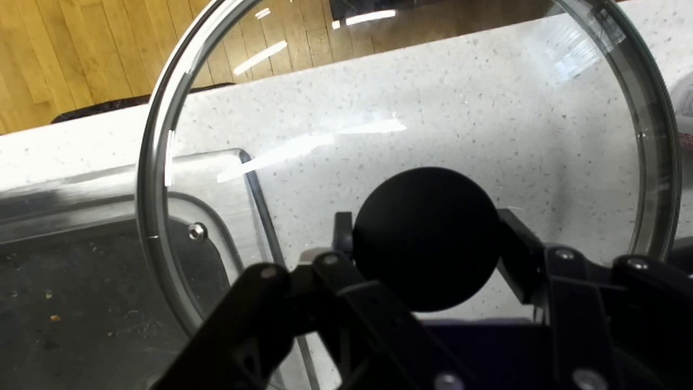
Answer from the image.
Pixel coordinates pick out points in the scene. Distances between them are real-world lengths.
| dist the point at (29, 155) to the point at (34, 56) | 111 cm. |
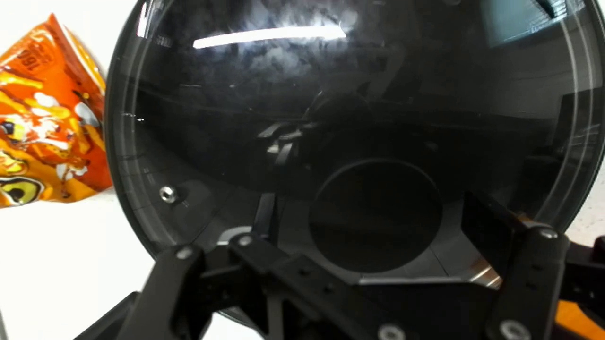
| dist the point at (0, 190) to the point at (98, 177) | 5 cm. |
